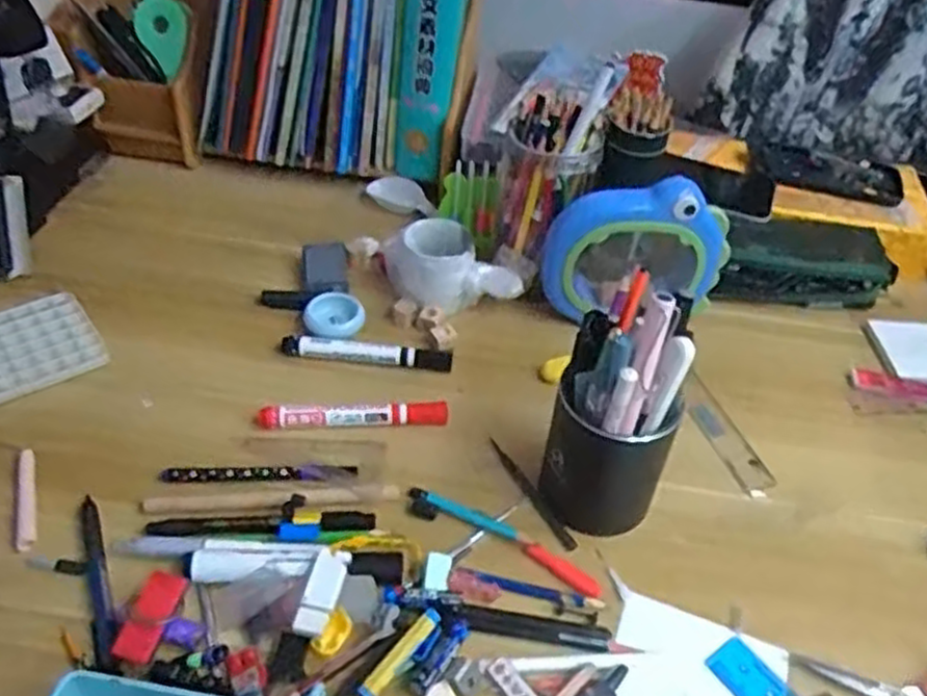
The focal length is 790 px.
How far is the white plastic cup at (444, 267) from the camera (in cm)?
69.5
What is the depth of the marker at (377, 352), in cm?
64.7
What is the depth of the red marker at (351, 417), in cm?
59.2
